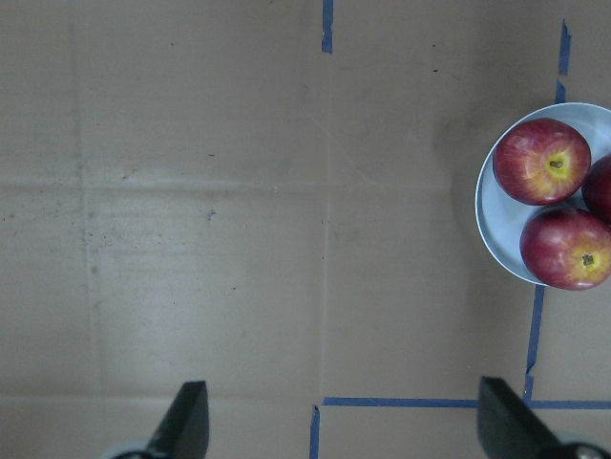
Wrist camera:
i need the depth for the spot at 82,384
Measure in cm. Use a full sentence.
The distance from the camera to the spot at 82,384 is 49.0cm.
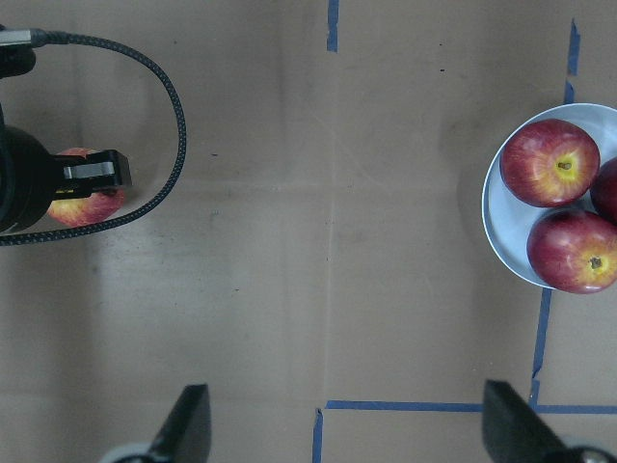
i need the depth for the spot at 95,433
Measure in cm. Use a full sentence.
The distance from the camera to the spot at 95,433 is 49.9cm.
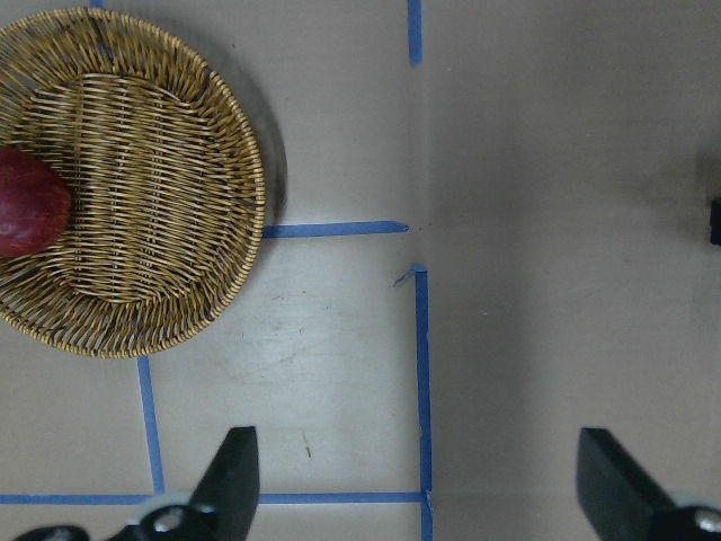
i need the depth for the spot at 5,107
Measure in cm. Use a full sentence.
The distance from the camera to the spot at 5,107 is 39.7cm.
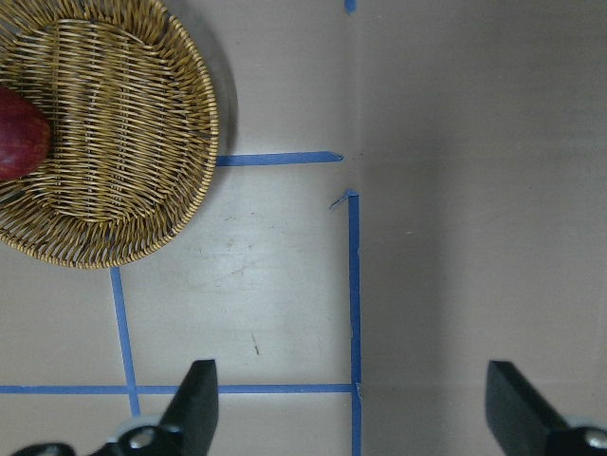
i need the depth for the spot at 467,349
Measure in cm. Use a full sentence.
The distance from the camera to the spot at 467,349 is 44.7cm.
